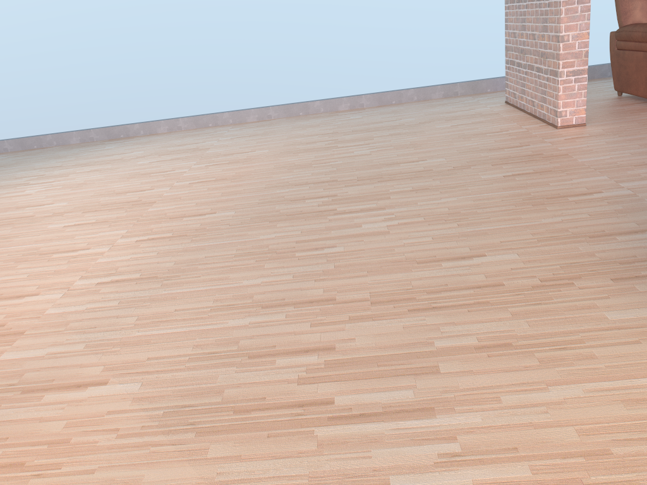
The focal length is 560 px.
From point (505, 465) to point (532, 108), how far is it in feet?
13.2

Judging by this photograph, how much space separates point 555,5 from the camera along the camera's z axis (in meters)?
3.95

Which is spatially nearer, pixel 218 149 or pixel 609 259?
pixel 609 259

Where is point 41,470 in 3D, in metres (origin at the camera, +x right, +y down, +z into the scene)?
(-0.71, 0.57, 1.40)

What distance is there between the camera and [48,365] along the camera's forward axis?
1.88 m

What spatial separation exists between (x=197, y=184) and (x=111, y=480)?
2837 mm

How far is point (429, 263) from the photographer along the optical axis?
2.26 m

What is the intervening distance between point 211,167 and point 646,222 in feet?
10.2

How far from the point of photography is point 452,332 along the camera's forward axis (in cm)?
176

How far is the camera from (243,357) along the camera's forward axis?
177 cm

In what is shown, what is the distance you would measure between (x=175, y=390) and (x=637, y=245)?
1779mm

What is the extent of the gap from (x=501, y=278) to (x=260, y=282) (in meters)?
0.94

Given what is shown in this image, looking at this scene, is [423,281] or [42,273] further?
[42,273]

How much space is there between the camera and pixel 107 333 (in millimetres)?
2045

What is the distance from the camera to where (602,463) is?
1201mm

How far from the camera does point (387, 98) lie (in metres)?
6.27

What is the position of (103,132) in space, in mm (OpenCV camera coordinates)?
(-2544, -1278, 6493)

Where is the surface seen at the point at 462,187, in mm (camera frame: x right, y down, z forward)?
(777, -308, 3126)

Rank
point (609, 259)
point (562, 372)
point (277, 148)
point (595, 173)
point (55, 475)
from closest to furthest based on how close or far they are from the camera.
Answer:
point (55, 475)
point (562, 372)
point (609, 259)
point (595, 173)
point (277, 148)

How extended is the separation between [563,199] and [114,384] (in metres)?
2.18

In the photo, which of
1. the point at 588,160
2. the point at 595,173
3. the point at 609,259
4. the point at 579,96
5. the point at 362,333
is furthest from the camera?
the point at 579,96

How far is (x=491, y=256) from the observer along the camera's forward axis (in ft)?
7.36

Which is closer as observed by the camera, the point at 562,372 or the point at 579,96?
the point at 562,372
